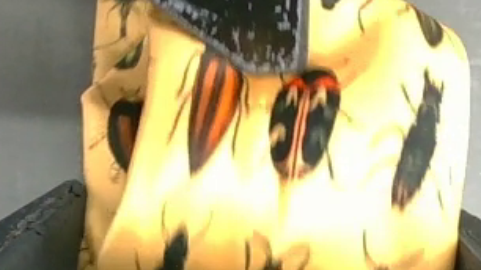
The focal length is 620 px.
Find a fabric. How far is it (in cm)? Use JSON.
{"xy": [293, 198], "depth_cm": 10.5}
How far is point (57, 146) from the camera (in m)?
0.154
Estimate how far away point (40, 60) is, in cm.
15.7
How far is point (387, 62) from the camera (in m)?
0.111
